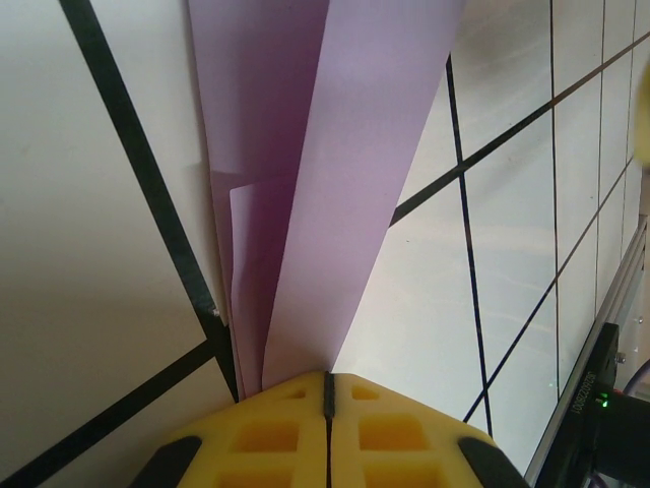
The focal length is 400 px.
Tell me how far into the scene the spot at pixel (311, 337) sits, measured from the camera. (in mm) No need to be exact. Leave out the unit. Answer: 85
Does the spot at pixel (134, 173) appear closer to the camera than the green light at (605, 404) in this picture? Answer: Yes.
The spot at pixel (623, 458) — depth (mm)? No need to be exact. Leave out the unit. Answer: 283
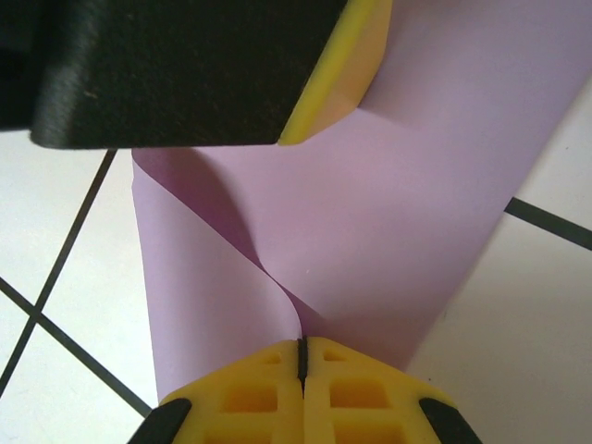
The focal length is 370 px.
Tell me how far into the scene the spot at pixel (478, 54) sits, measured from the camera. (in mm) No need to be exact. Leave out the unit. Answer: 89
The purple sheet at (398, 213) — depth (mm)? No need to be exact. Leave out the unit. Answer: 92
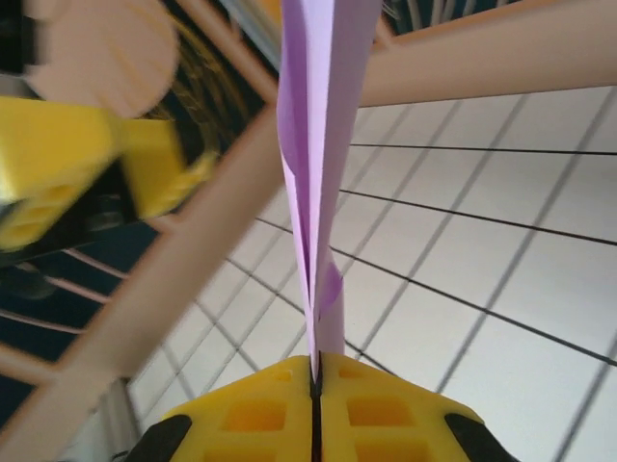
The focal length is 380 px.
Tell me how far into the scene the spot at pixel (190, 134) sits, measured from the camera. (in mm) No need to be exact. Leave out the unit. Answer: 192
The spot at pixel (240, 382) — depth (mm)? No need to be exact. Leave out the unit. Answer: 76
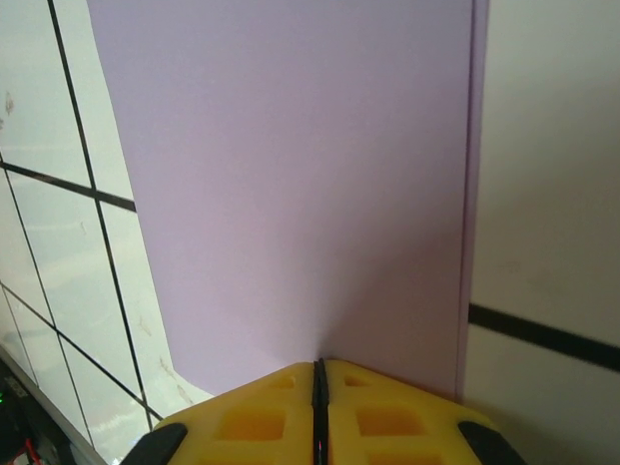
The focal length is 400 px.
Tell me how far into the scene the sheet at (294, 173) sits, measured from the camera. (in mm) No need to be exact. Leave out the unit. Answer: 80
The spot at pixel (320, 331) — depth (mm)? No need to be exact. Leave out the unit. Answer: 90
